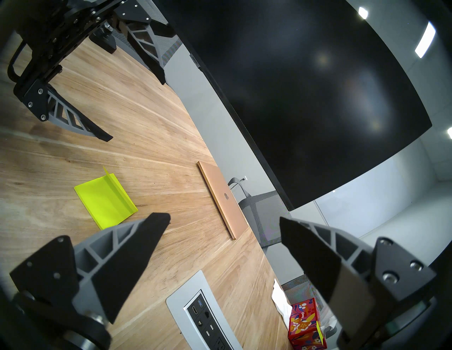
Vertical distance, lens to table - 23 cm
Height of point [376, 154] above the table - 42 cm
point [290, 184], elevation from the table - 25 cm
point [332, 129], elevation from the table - 37 cm
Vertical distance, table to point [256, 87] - 29 cm
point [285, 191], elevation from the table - 23 cm
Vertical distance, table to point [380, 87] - 49 cm
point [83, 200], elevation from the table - 0 cm
